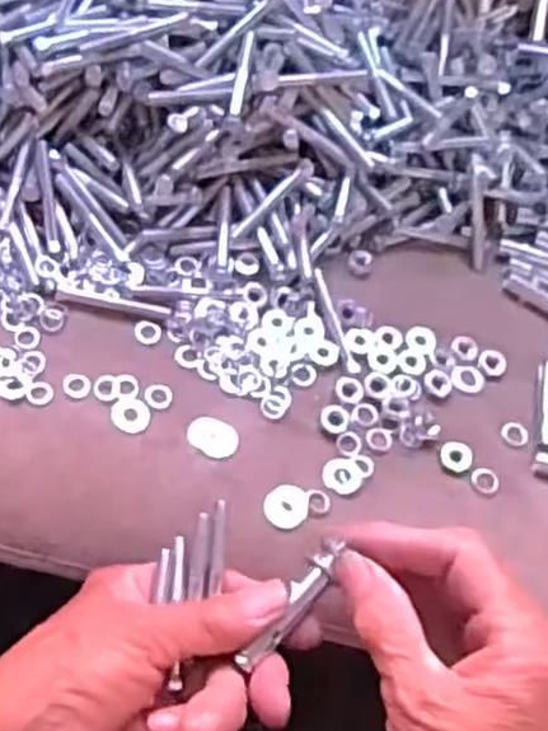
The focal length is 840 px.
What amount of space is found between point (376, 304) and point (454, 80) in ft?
0.43

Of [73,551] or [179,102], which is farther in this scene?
[179,102]

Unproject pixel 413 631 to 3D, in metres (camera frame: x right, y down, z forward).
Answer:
(0.047, 0.092, 0.307)

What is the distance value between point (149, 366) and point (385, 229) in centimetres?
15.0

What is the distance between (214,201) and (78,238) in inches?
2.99

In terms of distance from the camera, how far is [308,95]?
0.44 meters

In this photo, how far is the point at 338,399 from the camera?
0.41 metres

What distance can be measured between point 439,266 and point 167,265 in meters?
0.15

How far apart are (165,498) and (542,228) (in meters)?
0.26

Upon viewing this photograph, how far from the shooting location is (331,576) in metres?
0.33

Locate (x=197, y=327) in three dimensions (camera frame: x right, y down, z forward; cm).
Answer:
(-3.9, -1.9, 41.4)

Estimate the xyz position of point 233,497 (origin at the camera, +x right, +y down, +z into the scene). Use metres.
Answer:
(-0.019, 0.059, 0.378)

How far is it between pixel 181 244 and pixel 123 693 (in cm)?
22.6

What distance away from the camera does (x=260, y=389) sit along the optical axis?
1.333 ft

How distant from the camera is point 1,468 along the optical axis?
36.3cm

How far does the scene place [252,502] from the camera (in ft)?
1.24

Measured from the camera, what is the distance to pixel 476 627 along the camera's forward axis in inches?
12.17

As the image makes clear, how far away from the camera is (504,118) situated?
478 millimetres

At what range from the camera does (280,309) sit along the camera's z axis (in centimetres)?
42.7

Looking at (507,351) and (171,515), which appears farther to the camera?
(507,351)
